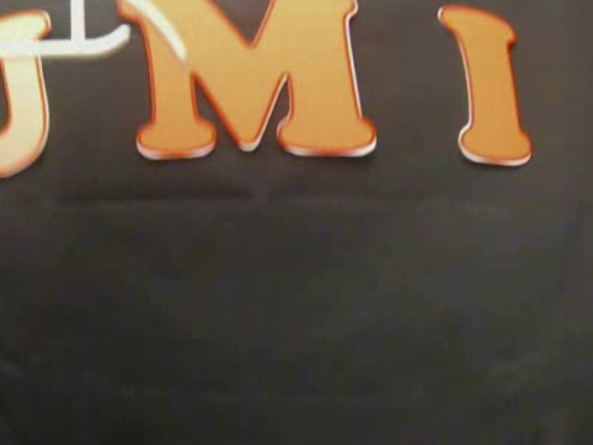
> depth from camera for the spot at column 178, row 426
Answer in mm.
Close to 750 millimetres.
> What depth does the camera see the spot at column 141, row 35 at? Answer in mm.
It's 647 millimetres away.
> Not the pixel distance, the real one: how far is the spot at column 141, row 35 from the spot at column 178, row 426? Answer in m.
Looks like 0.752 metres.
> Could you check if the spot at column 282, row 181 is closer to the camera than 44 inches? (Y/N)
Y
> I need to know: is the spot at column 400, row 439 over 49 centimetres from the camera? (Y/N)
Y
